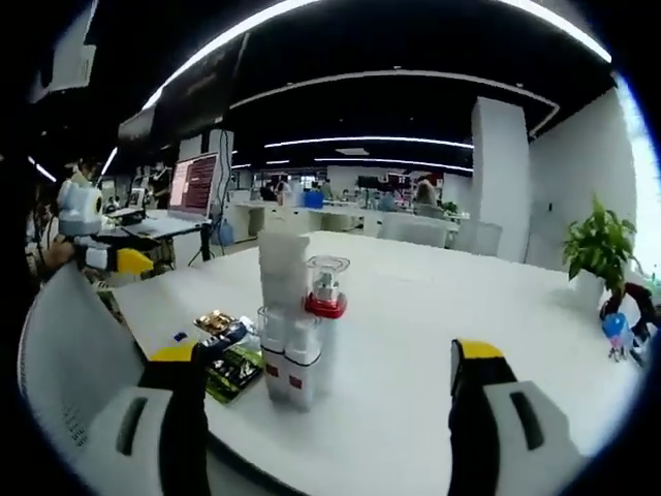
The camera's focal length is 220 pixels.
I want to know how far the spot at pixel <193, 146> is from the camera.
A) 301.6 inches B) 139.8 inches
Answer:
B)
The spot at pixel <251, 327>: less than 7 inches from camera?
A) No B) Yes
Answer:
A)
Which object lies further away from the lens, the spot at pixel <176, 102> or the spot at pixel <321, 240>?
A) the spot at pixel <176, 102> B) the spot at pixel <321, 240>
Answer:
B)
please estimate depth for the spot at pixel <389, 389>
A) 16.0 inches B) 8.9 inches
Answer:
B)
